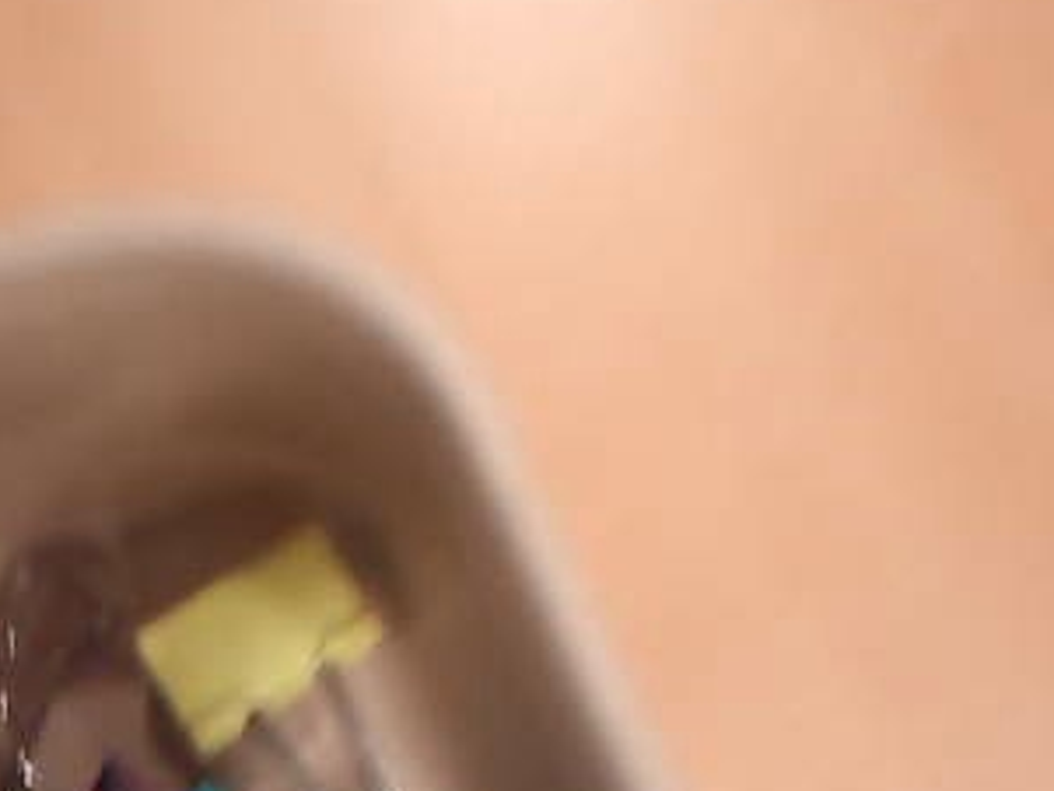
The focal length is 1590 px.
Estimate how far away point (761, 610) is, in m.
0.20
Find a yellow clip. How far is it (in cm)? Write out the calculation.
Location: (246, 642)
Opposite edges: (167, 698), (350, 582)
Apparent span = √((350 - 167)² + (698 - 582)²) = 217 px
True span ≈ 2.5 cm
Depth = focal length · true span / apparent span = 1590 · 2.5 / 217 = 18.3 cm
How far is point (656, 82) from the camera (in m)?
0.23
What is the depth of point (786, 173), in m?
0.22
